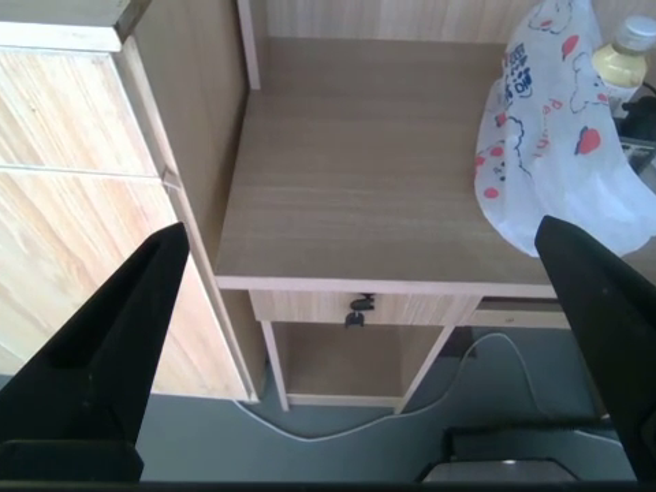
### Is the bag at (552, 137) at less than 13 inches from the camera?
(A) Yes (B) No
(B)

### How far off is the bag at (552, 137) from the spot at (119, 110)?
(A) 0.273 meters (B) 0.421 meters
(B)

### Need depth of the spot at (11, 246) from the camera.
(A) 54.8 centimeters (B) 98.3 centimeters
(A)

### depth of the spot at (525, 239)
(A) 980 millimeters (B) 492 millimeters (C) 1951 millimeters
(B)

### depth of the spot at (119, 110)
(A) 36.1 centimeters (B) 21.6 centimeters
(A)

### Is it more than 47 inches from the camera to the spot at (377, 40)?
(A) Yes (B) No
(B)

